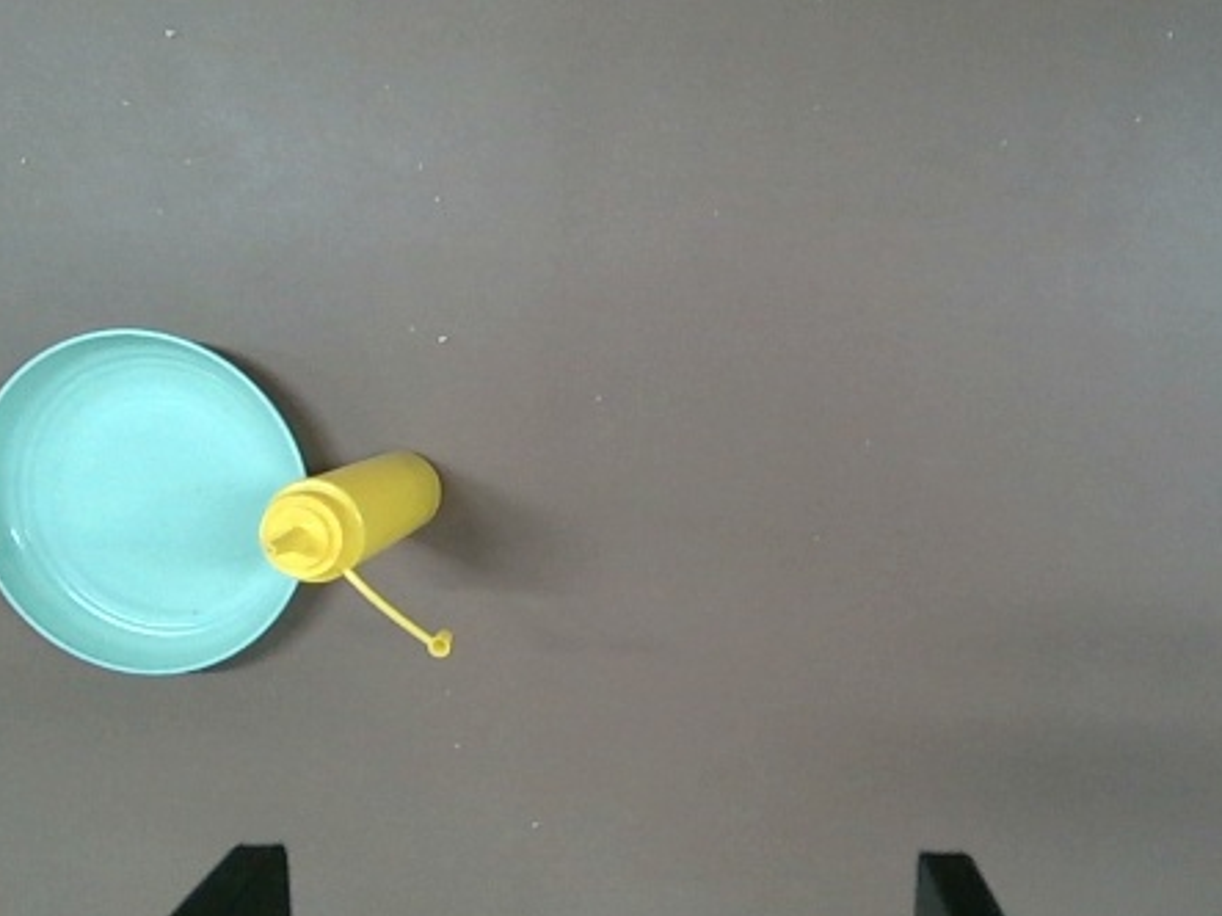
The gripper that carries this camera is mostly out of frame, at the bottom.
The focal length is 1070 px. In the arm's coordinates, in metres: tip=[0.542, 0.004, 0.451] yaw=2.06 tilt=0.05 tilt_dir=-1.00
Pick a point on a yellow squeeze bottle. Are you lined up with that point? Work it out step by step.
Yellow squeeze bottle: pixel (329, 522)
Going straight down, the gripper lands at: (694, 497)
Error right in the image ≈ -0.156 m
Error up in the image ≈ 0.009 m (measured parallel to the ground, though from here the point appears below the landing spot)
Image right, in the arm's axes = (cos(yaw), sin(yaw)) = (cos(2.06), sin(2.06)) = (-0.470, 0.883)
Image up, in the arm's axes = (-sin(yaw), cos(yaw)) = (-0.883, -0.470)
Move = error right * image right + error up * image up = -0.156 * (-0.470, 0.883) + 0.009 * (-0.883, -0.470) = (0.065, -0.142) m
New position = tip + move = (0.542, 0.004) + (0.065, -0.142) = (0.607, -0.138) m
Distance to move = sqrt(0.065^2 + (-0.142)^2) = 0.156 m
Lined up (within 0.02 m)? 0.156 >= 0.02, so no
